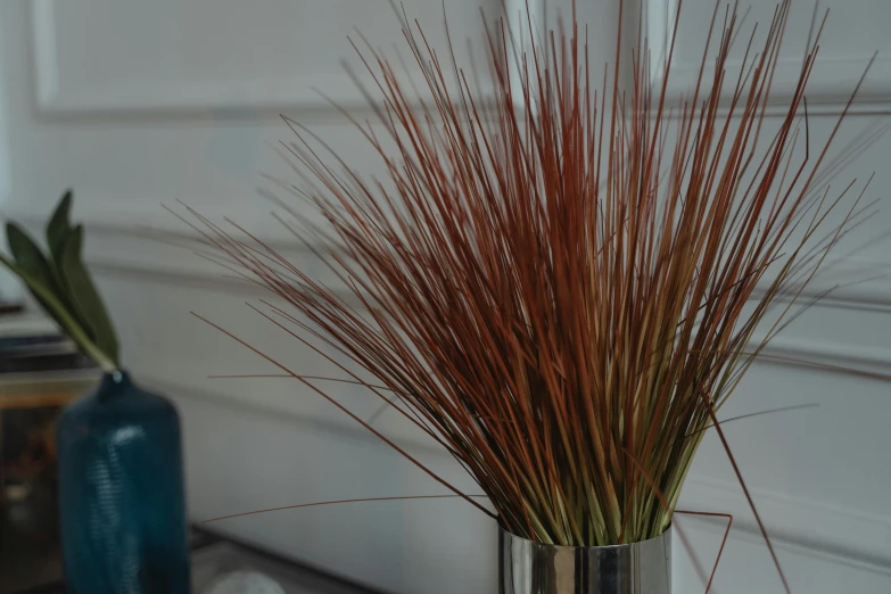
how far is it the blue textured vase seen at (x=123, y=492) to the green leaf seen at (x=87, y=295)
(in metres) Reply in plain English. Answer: 0.20 m or so.
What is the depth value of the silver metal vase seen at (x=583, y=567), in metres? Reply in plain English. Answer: Somewhere near 1.02 m.
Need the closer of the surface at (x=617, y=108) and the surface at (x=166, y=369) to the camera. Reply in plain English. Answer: Looks like the surface at (x=617, y=108).
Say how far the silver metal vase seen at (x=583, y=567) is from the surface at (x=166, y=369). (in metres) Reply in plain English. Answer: Somewhere around 0.84 m.
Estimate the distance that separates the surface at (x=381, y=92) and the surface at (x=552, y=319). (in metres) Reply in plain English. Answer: Roughly 0.51 m.
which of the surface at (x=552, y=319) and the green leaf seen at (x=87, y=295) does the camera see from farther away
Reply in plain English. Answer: The green leaf seen at (x=87, y=295) is deeper.
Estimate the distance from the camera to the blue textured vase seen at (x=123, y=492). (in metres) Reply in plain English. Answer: 1.37 m, roughly.
